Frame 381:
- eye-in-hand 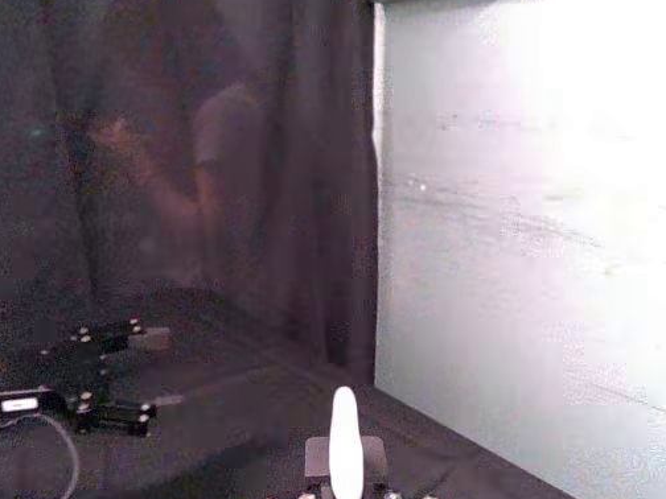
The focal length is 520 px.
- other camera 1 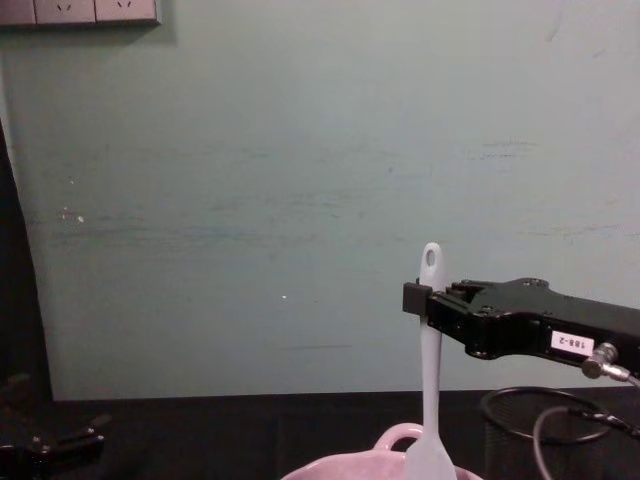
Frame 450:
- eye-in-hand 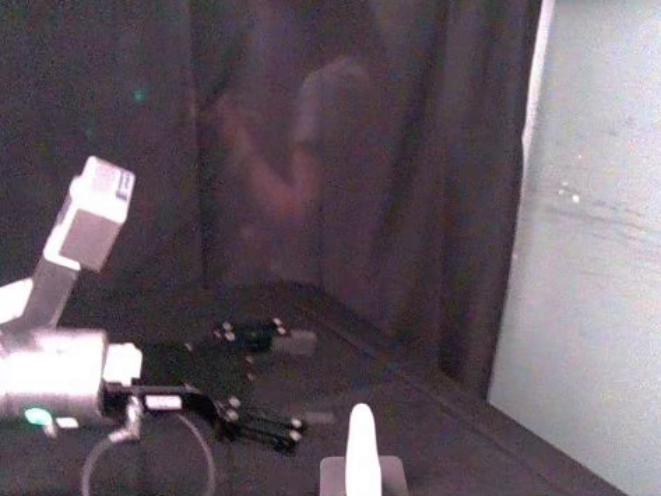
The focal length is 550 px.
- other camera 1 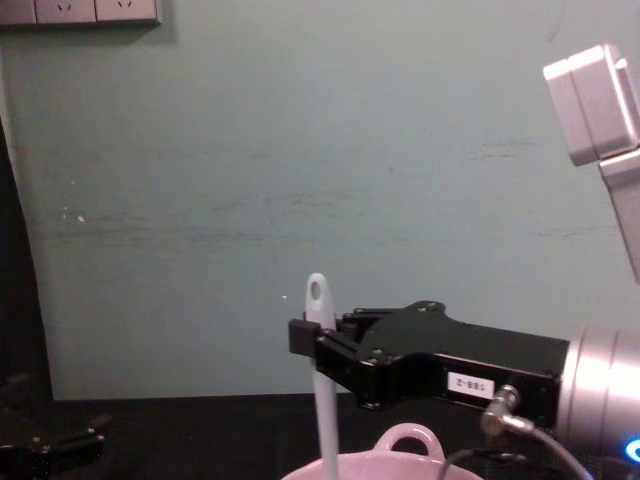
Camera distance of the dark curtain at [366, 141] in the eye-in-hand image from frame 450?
84.8 centimeters
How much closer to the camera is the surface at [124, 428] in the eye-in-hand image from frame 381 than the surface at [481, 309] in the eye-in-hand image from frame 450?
53.8 centimeters
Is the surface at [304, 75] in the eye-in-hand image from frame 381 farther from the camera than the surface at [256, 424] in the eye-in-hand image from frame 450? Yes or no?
Yes
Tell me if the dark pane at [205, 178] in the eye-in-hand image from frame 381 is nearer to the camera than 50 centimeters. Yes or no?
No
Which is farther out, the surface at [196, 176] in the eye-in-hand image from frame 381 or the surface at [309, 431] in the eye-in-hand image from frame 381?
The surface at [196, 176] in the eye-in-hand image from frame 381
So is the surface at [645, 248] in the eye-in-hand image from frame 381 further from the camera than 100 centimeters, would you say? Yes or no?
No
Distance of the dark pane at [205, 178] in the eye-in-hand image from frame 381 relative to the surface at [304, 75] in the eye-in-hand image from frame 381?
23.7 centimeters
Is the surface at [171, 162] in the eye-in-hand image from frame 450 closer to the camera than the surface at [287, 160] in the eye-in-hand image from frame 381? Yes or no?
Yes
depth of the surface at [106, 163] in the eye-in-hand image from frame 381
78.1 centimeters
